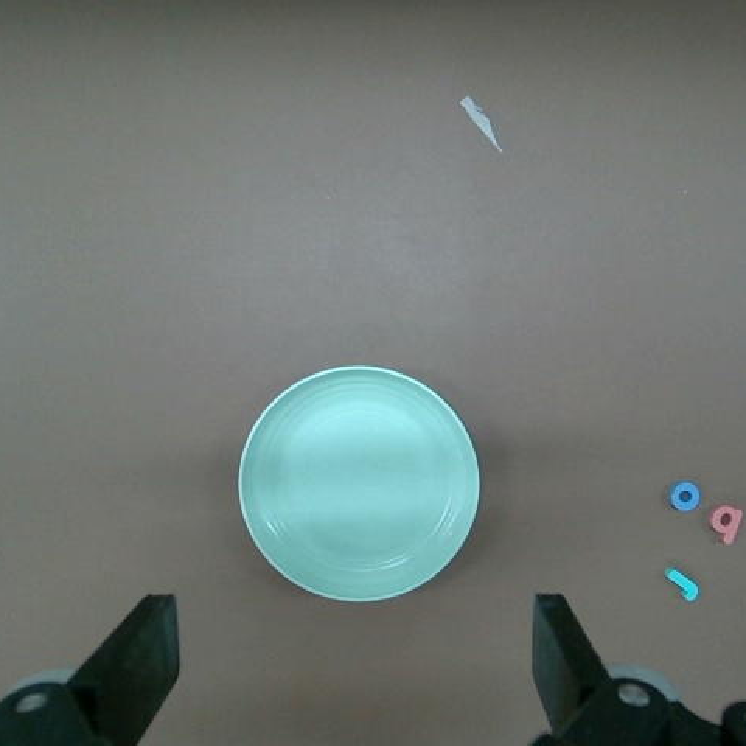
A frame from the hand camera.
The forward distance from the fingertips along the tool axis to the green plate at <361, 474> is 349 millimetres.
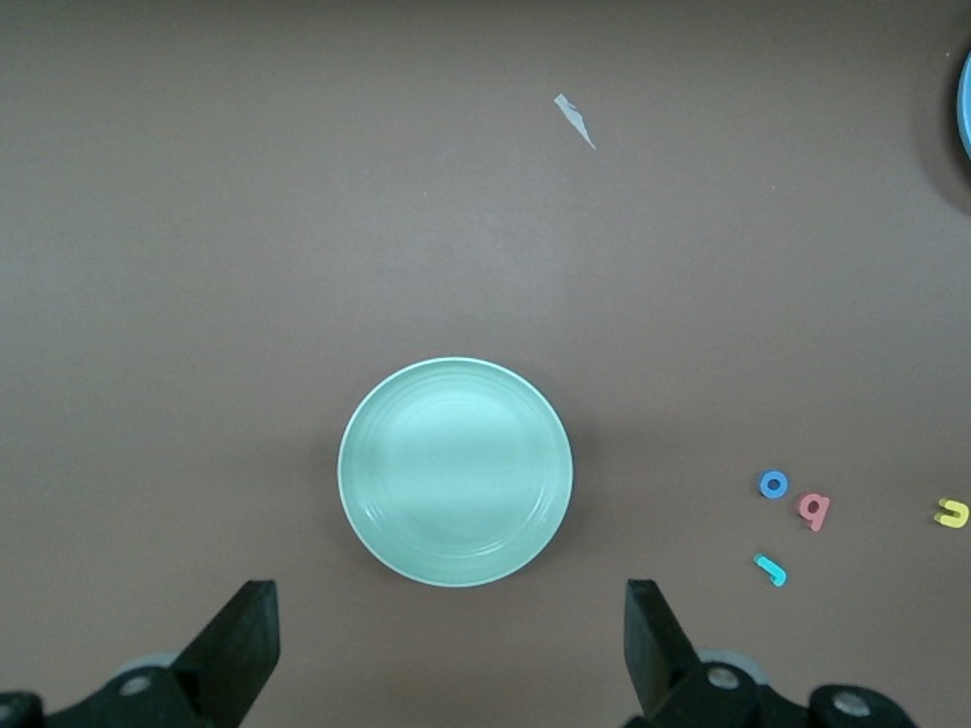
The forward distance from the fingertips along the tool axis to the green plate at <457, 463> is 349 millimetres.
